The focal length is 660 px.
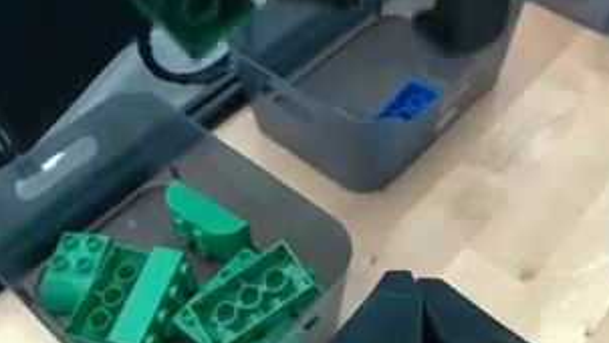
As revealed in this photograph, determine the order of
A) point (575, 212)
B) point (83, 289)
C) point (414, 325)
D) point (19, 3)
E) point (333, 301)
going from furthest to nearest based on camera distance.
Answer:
point (19, 3)
point (575, 212)
point (83, 289)
point (333, 301)
point (414, 325)

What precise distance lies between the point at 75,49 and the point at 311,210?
141.3 centimetres

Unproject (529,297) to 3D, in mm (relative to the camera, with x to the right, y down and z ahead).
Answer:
(141, 79, 397)

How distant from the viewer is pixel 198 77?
5.600 ft

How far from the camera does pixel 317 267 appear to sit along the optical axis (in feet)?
1.243

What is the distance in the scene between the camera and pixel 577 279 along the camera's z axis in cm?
40.1

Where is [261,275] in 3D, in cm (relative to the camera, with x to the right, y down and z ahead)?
(-2.4, 6.0, 37.4)

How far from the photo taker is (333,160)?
44.5 centimetres

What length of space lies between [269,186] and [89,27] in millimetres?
1400

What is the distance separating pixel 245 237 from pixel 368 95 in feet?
0.582

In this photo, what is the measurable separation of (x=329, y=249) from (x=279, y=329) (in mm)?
53

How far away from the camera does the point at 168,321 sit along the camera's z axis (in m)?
0.378

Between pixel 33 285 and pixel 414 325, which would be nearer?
pixel 414 325

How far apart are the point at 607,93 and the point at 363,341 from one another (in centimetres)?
49.4

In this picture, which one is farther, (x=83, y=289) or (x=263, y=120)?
(x=263, y=120)

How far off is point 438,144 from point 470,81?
0.051 metres

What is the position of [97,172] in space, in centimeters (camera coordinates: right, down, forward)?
(-13.4, 0.1, 43.8)

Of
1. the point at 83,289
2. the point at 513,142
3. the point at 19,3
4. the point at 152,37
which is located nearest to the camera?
the point at 83,289

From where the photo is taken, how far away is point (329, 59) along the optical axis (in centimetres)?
54.9

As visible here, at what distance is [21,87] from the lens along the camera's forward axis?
5.000ft

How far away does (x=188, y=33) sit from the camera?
23.8 centimetres

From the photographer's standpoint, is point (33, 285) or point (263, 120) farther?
point (263, 120)

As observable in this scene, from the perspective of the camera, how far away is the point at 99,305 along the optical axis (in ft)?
1.301
